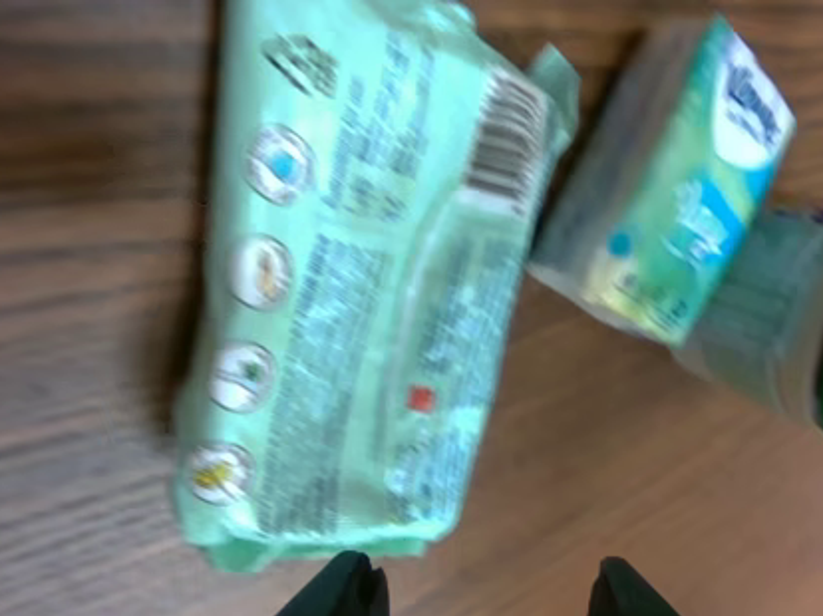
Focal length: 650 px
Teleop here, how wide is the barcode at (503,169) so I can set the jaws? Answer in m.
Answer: 0.015 m.
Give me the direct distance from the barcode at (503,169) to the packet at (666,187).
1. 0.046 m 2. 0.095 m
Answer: 1. 0.046 m
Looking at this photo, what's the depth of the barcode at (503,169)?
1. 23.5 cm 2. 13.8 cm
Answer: 2. 13.8 cm
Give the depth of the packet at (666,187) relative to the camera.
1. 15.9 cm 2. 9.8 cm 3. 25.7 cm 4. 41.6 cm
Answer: 1. 15.9 cm
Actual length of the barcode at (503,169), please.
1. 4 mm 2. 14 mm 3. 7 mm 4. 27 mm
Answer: 4. 27 mm
